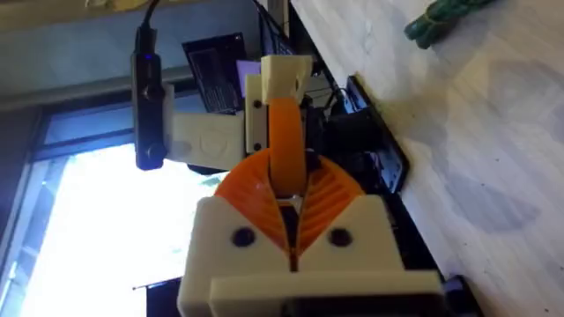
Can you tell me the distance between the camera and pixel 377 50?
0.46 meters

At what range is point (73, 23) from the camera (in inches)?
94.45

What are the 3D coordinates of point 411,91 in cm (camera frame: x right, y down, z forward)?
(15.3, -7.7, 39.4)

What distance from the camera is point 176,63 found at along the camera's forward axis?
282.2 centimetres

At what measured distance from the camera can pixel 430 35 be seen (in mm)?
309

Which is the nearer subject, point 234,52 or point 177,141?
point 177,141

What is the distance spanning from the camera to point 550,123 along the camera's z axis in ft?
0.74

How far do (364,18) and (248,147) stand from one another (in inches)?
11.65

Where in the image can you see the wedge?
[284, 151]

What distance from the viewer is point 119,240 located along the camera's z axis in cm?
257.9

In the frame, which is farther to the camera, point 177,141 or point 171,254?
point 171,254

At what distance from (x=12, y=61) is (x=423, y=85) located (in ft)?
10.54

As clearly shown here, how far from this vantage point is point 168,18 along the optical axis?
8.351 ft

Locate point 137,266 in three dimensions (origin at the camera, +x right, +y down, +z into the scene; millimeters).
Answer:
(-1167, 882, 2521)

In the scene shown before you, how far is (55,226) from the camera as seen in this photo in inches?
101.48

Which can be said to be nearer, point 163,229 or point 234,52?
point 234,52

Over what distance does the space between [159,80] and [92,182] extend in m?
2.85

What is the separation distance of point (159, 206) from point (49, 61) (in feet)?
4.76
